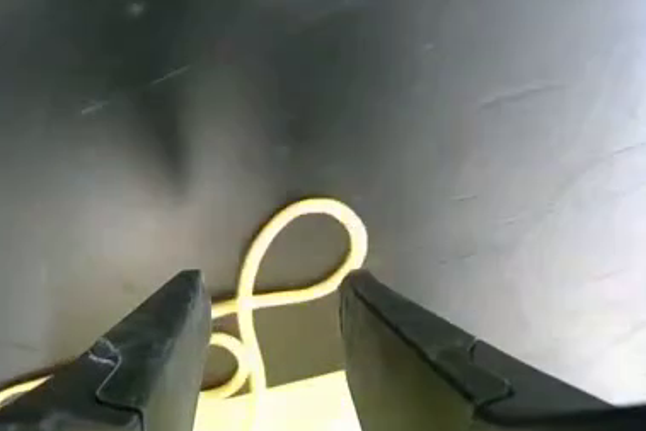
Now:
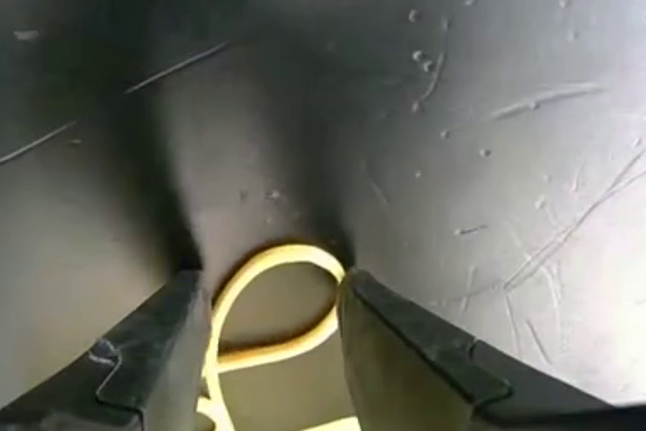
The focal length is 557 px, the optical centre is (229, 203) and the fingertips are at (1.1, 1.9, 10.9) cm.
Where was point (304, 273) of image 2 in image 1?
[325, 223]
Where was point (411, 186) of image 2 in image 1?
[411, 158]
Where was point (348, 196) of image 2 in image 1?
[360, 162]
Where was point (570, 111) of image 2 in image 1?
[542, 103]
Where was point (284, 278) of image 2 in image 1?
[308, 228]
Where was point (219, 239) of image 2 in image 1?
[250, 192]
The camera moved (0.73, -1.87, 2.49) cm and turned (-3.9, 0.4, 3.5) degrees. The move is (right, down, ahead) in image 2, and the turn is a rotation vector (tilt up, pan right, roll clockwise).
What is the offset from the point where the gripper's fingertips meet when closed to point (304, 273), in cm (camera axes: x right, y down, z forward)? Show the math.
In image 1: (325, 223)
Lens distortion: small
Corrected for the turn = (325, 223) rotated by (3.9, -0.4, -3.5) degrees = (321, 179)
Parallax in y = 179 - 273 = -94 px
Pixels from centre = 179 - 203 = -24 px
Depth = (focal length * move down - pixels from centre * move ahead) / parallax = (557 * (-1.87) - (-24) * 2.49) / (-94) = (-1041.59 - (-59.76)) / (-94) = -981.83 / (-94) = 10.4 cm
Right of the camera = (x - centre x) * depth / focal length = (304 - 229) * 10.4 / 557 = 1.4 cm
Down from the camera = (y - centre y) * depth / focal length = (273 - 203) * 10.4 / 557 = 1.3 cm
From the fingertips = (right, down, depth) - fingertips = (1.4, 1.3, 10.4) - (1.1, 1.9, 10.9) = (0.3, -0.6, -0.5) cm
Between the fingers? yes
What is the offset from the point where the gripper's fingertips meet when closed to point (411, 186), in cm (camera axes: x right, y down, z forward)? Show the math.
In image 1: (411, 158)
Lens distortion: small
Corrected for the turn = (411, 158) rotated by (3.9, -0.4, -3.5) degrees = (404, 109)
Parallax in y = 109 - 186 = -77 px
Pixels from centre = 109 - 203 = -94 px
Depth = (focal length * move down - pixels from centre * move ahead) / parallax = (557 * (-1.87) - (-94) * 2.49) / (-77) = (-1041.59 - (-234.06)) / (-77) = -807.53 / (-77) = 10.5 cm
Right of the camera = (x - centre x) * depth / focal length = (411 - 229) * 10.5 / 557 = 3.4 cm
Down from the camera = (y - centre y) * depth / focal length = (186 - 203) * 10.5 / 557 = -0.3 cm
From the fingertips = (right, down, depth) - fingertips = (3.4, -0.3, 10.5) - (1.1, 1.9, 10.9) = (2.3, -2.2, -0.4) cm
Between the fingers? no
